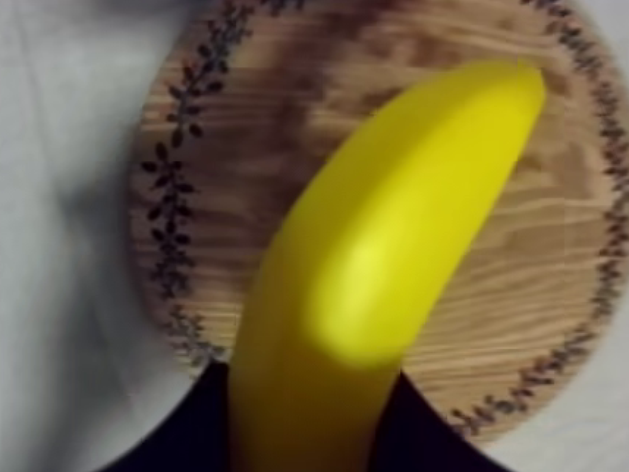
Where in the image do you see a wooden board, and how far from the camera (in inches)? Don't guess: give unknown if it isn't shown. 239,164, 11.0 inches
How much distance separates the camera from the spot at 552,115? Approximately 12.2 inches.
